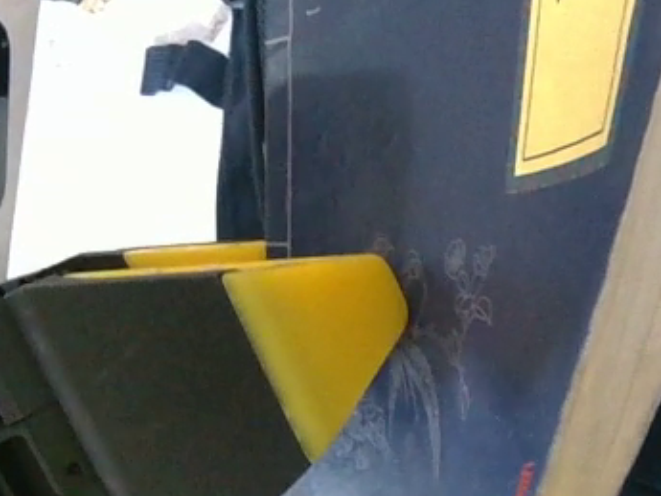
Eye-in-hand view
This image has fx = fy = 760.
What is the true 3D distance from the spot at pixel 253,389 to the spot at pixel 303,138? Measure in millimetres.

76 millimeters

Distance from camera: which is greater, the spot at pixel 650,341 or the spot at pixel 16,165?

the spot at pixel 16,165

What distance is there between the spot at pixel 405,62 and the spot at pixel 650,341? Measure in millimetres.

85 millimeters

